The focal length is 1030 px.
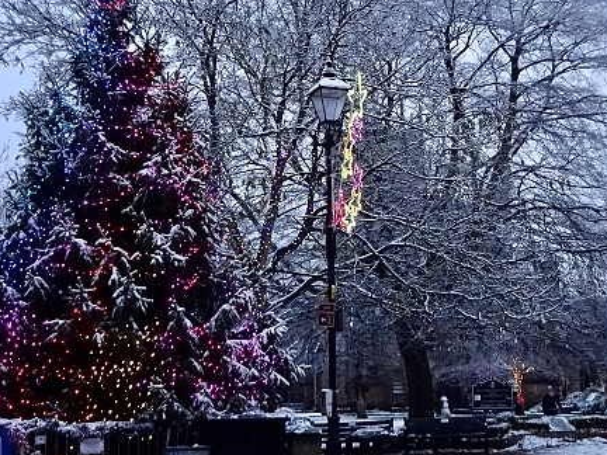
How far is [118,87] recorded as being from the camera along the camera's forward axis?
17495 mm

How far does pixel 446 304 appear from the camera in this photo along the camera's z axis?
24072 millimetres

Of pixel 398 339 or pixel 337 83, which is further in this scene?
pixel 398 339

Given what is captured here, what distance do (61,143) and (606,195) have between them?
16.0m

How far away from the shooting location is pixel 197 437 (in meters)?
15.1

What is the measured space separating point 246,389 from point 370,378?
63480 millimetres

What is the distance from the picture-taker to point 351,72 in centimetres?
2317

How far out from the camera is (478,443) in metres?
27.4

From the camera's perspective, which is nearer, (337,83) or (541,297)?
(337,83)

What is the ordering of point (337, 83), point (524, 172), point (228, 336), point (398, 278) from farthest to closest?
point (524, 172) > point (398, 278) > point (228, 336) > point (337, 83)

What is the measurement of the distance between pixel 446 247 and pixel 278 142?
4.33 m

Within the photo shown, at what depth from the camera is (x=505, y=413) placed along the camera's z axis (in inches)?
1574

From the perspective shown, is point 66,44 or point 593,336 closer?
point 66,44

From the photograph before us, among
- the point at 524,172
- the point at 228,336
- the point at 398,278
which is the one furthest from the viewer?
the point at 524,172

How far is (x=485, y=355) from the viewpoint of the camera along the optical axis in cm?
3379

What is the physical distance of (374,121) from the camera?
913 inches

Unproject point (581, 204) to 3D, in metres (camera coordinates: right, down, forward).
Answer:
(7.41, -0.62, 27.13)

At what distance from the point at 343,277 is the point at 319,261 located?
8.74 feet

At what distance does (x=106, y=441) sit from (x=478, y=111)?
1401 cm

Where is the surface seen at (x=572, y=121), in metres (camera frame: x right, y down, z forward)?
(7.42, -2.92, 27.98)

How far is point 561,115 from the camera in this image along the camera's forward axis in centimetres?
2775

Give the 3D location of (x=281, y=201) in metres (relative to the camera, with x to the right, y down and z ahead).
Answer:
(-0.51, -0.61, 24.00)

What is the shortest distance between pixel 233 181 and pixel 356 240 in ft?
10.0
